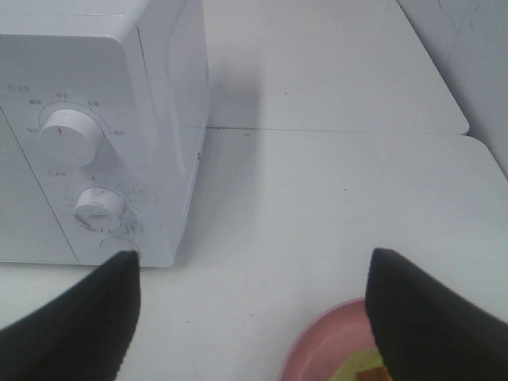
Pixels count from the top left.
Prompt: Roughly where is the round button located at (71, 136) relative to the camera, in metres? Use x forward, y right, z down for the axes and give x, y, z.
Response: (0.263, -0.120, -0.025)

